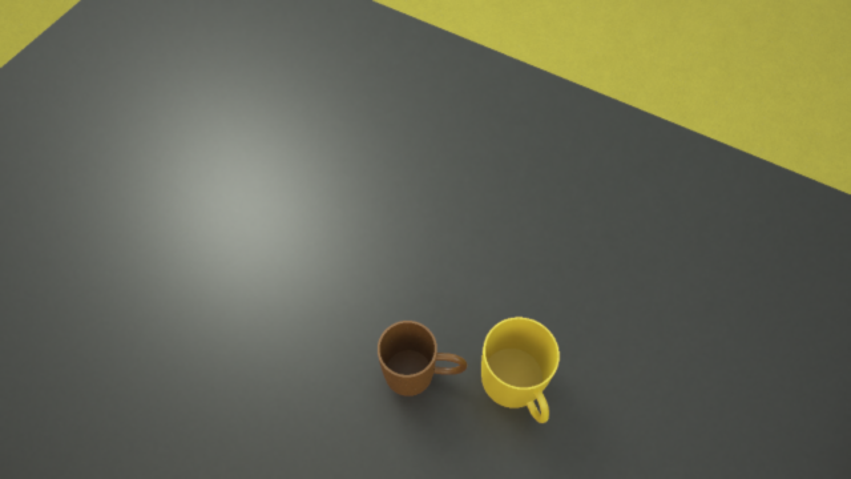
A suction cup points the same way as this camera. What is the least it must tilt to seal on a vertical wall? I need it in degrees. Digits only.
60
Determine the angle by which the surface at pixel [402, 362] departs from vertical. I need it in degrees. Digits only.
90
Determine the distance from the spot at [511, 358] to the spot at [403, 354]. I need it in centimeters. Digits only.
15.4
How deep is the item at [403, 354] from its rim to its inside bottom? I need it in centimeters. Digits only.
9.2
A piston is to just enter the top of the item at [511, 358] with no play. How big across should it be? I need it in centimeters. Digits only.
9.3
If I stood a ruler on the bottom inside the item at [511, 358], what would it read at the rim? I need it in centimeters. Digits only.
9.7
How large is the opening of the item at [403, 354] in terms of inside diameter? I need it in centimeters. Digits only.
7.2
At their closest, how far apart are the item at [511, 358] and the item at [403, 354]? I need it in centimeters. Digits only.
1.9
